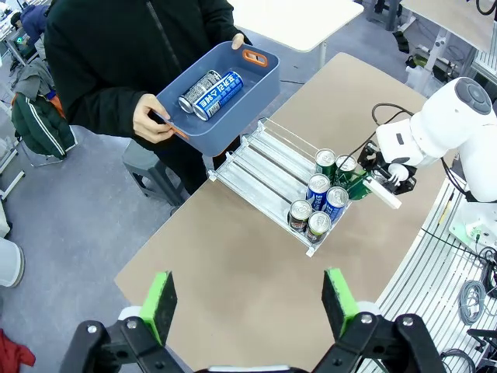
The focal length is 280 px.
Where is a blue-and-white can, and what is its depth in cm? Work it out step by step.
Position in the image: (318, 186)
Edges: (308, 189), (326, 194)
Apparent size = sqrt((326 - 308)^2 + (194 - 189)^2) = 19 px
True size: about 4.4 cm
Depth = focal length * true size / apparent size = 280 * 4.4 / 19 = 64.8 cm
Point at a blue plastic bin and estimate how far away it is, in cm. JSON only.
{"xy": [211, 136], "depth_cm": 57.7}
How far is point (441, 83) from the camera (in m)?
2.012
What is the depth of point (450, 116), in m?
0.313
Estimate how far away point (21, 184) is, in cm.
207.1
